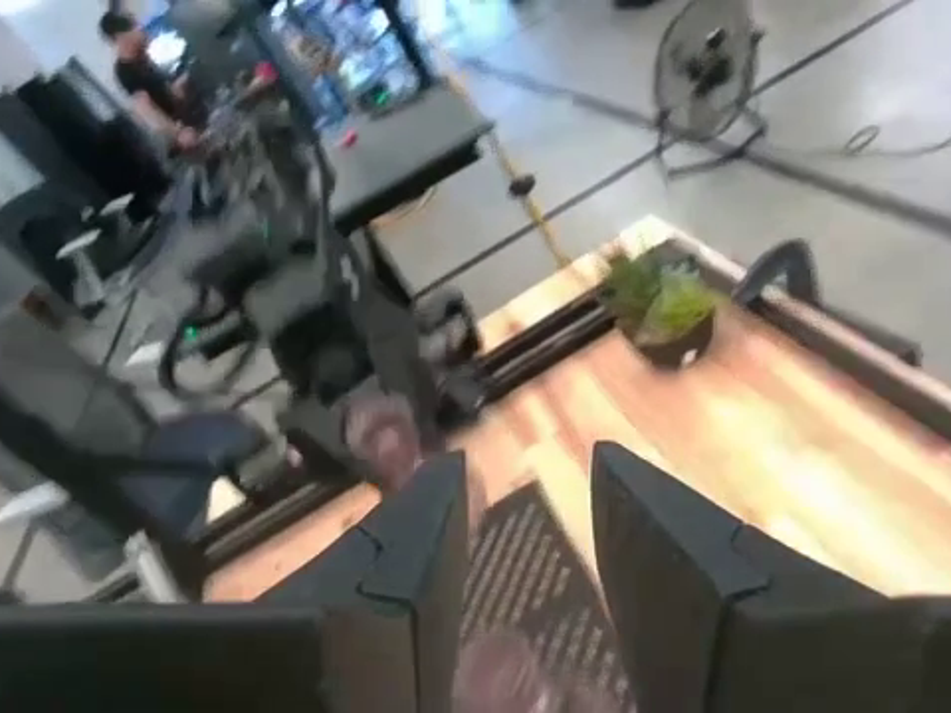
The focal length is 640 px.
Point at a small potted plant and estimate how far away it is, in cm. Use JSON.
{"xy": [660, 300], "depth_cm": 67.4}
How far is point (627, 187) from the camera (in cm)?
291.2
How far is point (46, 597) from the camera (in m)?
2.53
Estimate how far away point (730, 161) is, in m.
2.67
